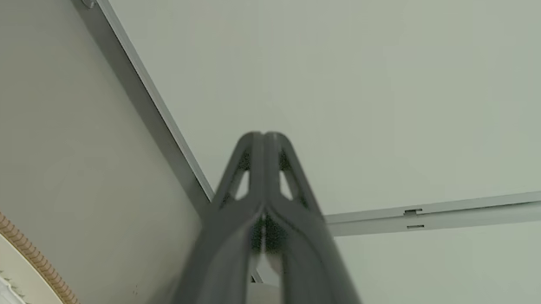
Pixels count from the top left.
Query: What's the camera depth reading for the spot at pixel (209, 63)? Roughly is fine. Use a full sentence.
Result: The spot at pixel (209, 63) sits 717 mm from the camera.
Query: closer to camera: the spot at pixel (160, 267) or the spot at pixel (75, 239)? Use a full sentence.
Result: In this photo, of the spot at pixel (160, 267) and the spot at pixel (75, 239), the one closer to the camera is the spot at pixel (75, 239).
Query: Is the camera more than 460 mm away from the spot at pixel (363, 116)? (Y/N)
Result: Y
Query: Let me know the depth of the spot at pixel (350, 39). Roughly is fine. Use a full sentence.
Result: The spot at pixel (350, 39) appears at a camera distance of 656 mm.
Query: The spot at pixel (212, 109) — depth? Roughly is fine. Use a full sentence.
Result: The depth of the spot at pixel (212, 109) is 782 mm.
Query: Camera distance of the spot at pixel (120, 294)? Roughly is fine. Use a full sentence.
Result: The spot at pixel (120, 294) sits 727 mm from the camera.
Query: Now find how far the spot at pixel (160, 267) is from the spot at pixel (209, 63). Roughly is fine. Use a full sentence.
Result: The 3D distance between the spot at pixel (209, 63) and the spot at pixel (160, 267) comes to 416 mm.
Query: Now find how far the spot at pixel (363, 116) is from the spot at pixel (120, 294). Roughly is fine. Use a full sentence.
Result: The distance separating the spot at pixel (120, 294) and the spot at pixel (363, 116) is roughly 520 mm.
